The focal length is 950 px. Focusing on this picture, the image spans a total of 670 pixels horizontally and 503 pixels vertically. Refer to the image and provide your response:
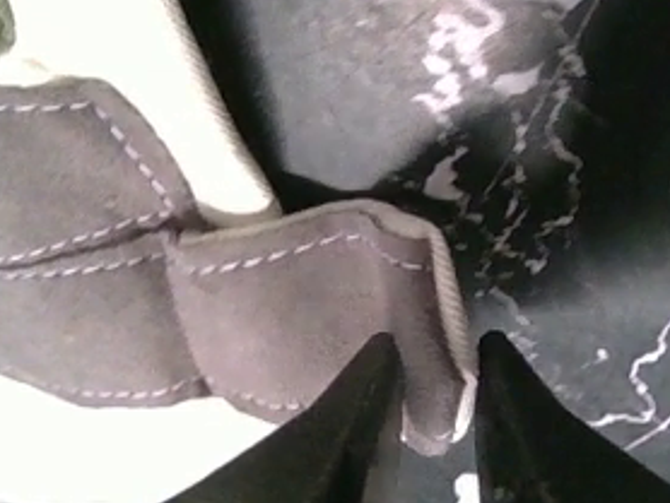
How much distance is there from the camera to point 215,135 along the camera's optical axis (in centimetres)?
14.2

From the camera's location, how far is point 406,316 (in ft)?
0.480

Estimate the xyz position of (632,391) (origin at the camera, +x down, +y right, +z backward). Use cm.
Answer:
(2.4, 5.0, -15.5)

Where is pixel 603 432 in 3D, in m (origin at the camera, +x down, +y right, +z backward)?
(0.033, 0.048, -0.166)

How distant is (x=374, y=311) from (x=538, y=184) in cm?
3.4

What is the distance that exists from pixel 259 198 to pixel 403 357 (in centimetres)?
3.3

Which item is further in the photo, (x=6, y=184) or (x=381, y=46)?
(x=6, y=184)

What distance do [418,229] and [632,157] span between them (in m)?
0.035

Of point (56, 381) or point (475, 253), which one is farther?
point (56, 381)

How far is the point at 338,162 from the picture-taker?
146 millimetres

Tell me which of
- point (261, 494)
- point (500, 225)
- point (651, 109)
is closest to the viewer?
point (261, 494)

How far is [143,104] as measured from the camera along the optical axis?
142 mm

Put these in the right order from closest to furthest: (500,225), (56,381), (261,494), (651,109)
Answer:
(261,494)
(651,109)
(500,225)
(56,381)

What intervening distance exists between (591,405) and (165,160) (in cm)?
8.3

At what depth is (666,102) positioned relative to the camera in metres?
0.114

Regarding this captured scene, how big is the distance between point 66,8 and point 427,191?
0.184ft

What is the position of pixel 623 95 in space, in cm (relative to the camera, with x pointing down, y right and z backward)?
(-2.0, 3.6, -11.5)

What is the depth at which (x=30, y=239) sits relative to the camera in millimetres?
167

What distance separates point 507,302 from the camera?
15.2 cm

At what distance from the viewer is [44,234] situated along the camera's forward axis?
165 mm

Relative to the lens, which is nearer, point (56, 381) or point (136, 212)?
point (136, 212)

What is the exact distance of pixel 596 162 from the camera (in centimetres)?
12.5
